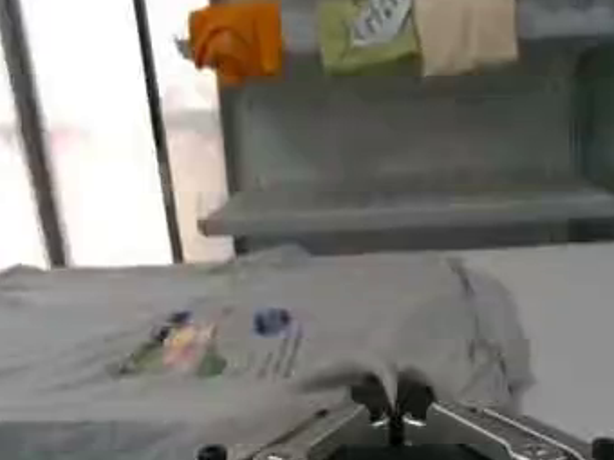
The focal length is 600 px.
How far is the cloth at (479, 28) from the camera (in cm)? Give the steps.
True size ≈ 19.1 cm
Opposite edges: (417, 35), (516, 25)
Size in the image = √((516 - 417)² + (35 - 25)²) = 100 px
Distance from the camera = focal length · true size / size in the image = 600 · 19.1 / 100 = 114.6 cm
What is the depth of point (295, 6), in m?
1.527
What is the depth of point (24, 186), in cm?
194.4
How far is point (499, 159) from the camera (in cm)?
158.7
